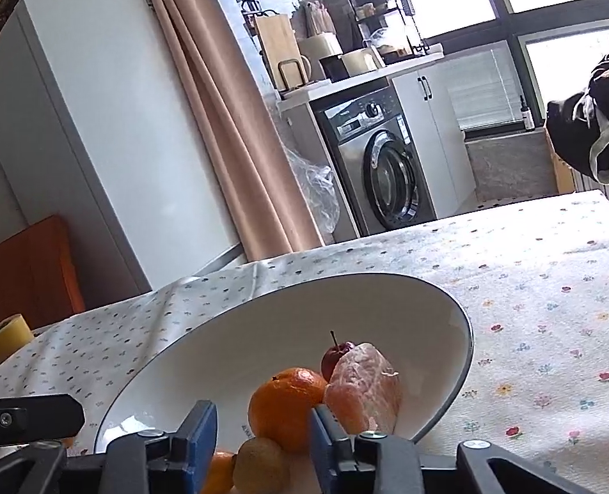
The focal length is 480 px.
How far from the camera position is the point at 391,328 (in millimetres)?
273

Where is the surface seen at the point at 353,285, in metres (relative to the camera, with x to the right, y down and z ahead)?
(0.032, 0.025, 0.311)

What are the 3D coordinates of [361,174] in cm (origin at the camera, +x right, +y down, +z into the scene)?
(21.9, -27.9, 180.5)

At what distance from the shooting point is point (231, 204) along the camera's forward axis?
1.303 m

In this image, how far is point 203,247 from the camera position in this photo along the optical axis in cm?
124.7

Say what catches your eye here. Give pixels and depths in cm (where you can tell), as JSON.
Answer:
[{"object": "wrapped fruit", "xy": [366, 388], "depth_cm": 20.0}, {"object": "brown kiwi", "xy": [261, 466], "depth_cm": 19.1}, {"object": "apple", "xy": [337, 356]}, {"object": "bowl", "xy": [375, 305], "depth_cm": 29.2}]

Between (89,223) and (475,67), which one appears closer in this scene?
(89,223)

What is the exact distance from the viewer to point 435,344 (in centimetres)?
23.3

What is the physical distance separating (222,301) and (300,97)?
49.77 inches

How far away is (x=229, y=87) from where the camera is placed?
4.229ft

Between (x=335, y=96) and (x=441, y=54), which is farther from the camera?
(x=441, y=54)

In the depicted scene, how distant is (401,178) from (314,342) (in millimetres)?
1795

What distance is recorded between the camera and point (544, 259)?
315 millimetres

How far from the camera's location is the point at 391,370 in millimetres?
228

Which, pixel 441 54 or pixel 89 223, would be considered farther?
pixel 441 54

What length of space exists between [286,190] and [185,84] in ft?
1.380

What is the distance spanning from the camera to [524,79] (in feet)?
7.788

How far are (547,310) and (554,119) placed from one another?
0.928m
